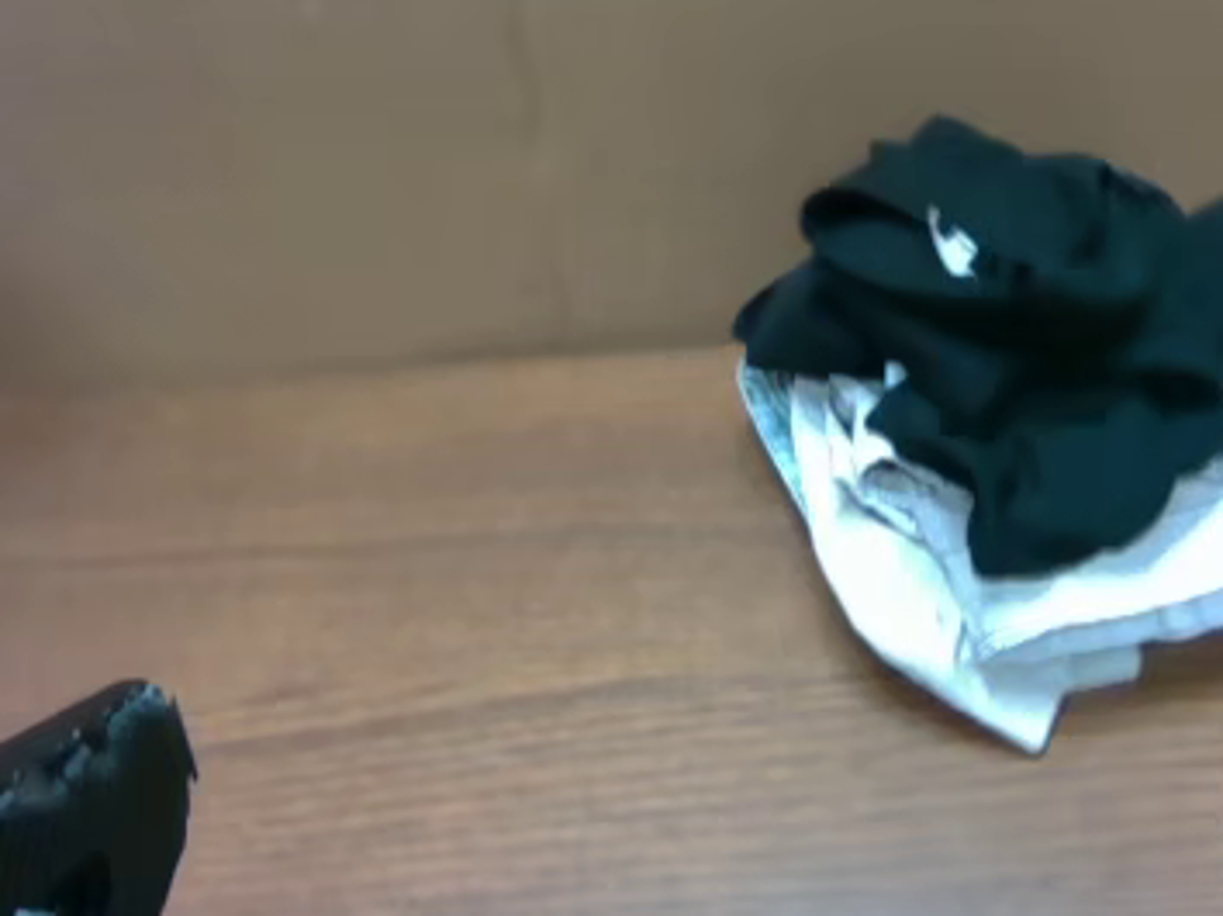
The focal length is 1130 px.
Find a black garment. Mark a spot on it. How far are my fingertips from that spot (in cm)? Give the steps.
Where the fingertips would meet: pixel (705, 746), depth ≈ 9.5 cm
Black garment: pixel (1089, 357), depth ≈ 45.1 cm
Ahead = object depth − fingertip depth = 45.1 − 9.5 = 35.6 cm
Right of the fingertips ≈ 15.4 cm
Down from the fingertips ≈ -2.5 cm
Straight-line distance = √(ahead² + right² + down²) = √(35.6² + 15.4² + (-2.5)²) = 38.9 cm
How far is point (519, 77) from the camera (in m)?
0.606
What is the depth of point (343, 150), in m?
0.628
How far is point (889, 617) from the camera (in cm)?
45.4
